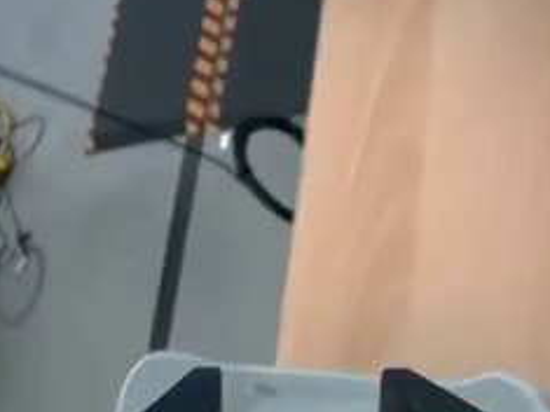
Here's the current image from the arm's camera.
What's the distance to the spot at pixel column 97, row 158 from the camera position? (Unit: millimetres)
2343 mm.
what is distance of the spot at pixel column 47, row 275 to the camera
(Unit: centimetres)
232.2 cm.
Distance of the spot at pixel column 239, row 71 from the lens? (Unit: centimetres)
204.8 cm.
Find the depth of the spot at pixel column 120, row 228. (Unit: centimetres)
216.8 cm.
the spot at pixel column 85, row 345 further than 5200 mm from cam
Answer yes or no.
No.
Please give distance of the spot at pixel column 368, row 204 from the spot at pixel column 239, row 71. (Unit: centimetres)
167.2 cm.
